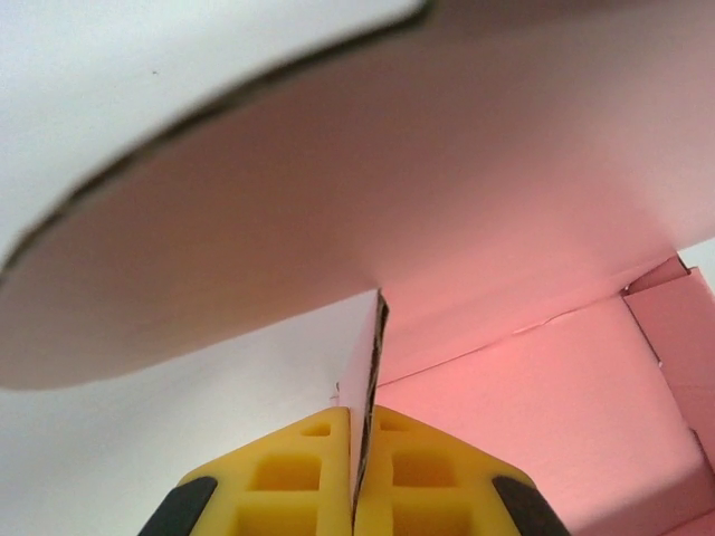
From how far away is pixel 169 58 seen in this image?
259 mm

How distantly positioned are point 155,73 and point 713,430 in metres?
0.342

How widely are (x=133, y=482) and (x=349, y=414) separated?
0.512 feet

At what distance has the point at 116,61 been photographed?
0.835 feet

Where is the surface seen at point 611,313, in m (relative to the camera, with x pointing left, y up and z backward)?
(-0.134, -0.023, -0.226)

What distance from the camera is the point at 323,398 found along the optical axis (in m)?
0.209

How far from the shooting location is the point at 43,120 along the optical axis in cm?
23.9

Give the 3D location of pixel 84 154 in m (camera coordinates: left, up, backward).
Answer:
(0.146, 0.061, -0.235)

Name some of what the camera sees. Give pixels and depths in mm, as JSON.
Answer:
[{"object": "box", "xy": [536, 391], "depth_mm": 212}]

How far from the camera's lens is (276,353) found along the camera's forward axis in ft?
0.698

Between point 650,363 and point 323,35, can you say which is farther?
point 323,35

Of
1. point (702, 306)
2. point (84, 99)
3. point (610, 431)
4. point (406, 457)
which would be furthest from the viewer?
point (84, 99)

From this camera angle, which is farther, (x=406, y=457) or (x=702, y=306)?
(x=702, y=306)

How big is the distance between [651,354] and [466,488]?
8.26 inches

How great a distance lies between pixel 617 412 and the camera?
0.697 ft

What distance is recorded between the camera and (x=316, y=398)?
208 mm

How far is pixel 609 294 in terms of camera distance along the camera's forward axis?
223 mm

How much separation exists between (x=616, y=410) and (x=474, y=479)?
19.0 cm
